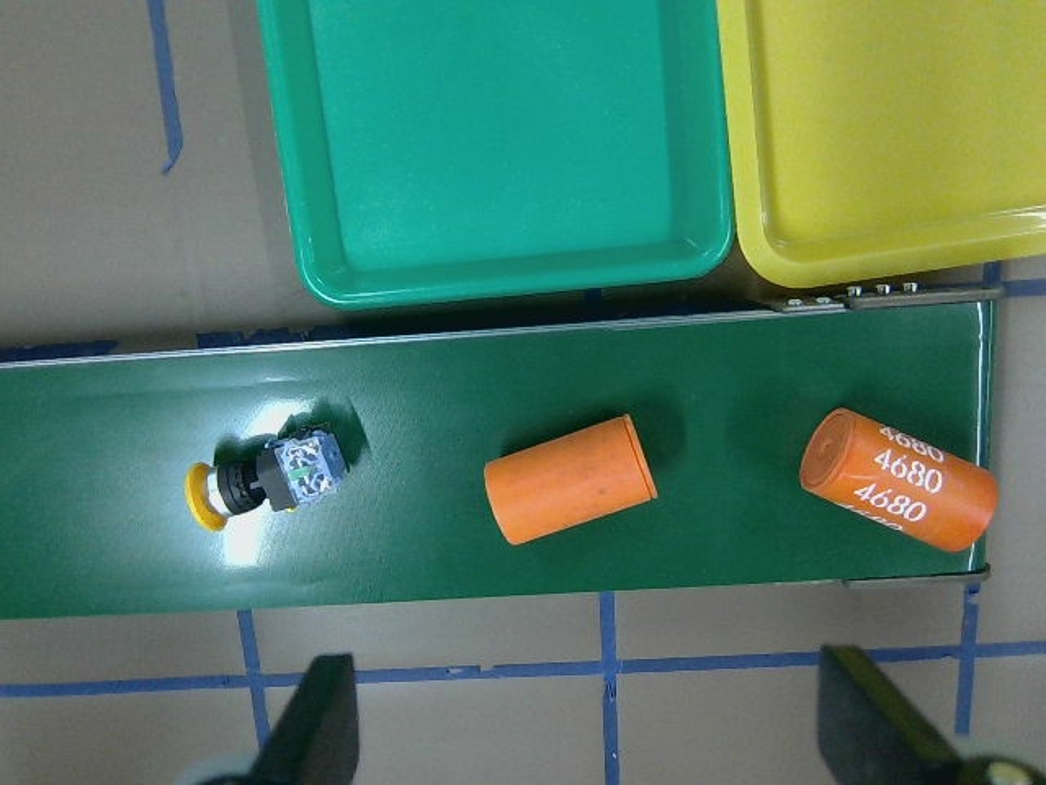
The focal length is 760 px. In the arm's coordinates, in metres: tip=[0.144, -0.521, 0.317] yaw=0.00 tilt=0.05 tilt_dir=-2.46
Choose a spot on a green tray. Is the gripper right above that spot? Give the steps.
Green tray: at (481, 148)
Spot straight below the gripper: (569, 437)
Offset right in the picture ≈ -0.049 m
Offset up in the picture ≈ 0.158 m
Picture right, in the arm's axes = (cos(yaw), sin(yaw)) = (cos(0.00), sin(0.00)) = (1.000, 0.000)
Picture up, in the arm's axes = (-sin(yaw), cos(yaw)) = (0.000, 1.000)
Move = offset right × picture right + offset up × picture up = -0.049 × (1.000, 0.000) + 0.158 × (0.000, 1.000) = (-0.049, 0.158) m
Target = tip + move = (0.144, -0.521) + (-0.049, 0.158) = (0.095, -0.363) m
Distance to move = √((-0.049)² + 0.158²) = 0.165 m
Lined up (within 0.02 m)? 0.165 ≥ 0.02, so no
